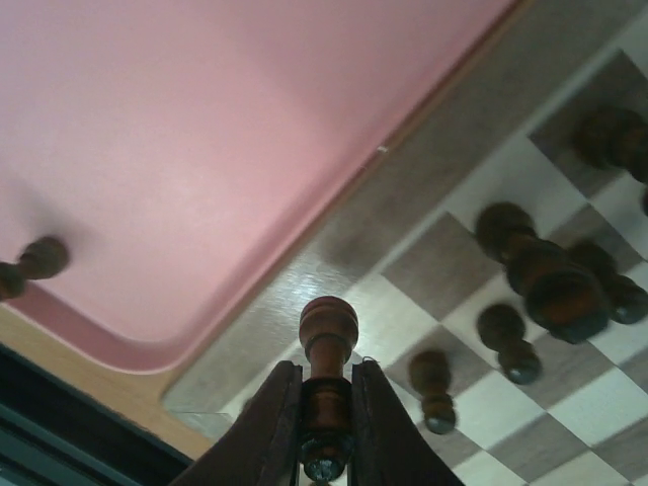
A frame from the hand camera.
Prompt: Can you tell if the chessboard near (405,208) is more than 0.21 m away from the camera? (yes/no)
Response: No.

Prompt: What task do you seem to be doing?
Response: Moving chess pieces between the board and the tray

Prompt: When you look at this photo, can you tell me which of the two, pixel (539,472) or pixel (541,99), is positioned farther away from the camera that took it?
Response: pixel (539,472)

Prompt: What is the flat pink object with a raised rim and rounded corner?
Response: A tray

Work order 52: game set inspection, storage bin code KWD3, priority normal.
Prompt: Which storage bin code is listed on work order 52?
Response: KWD3

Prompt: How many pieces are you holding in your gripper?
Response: One

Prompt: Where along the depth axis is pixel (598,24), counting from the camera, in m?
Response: 0.103

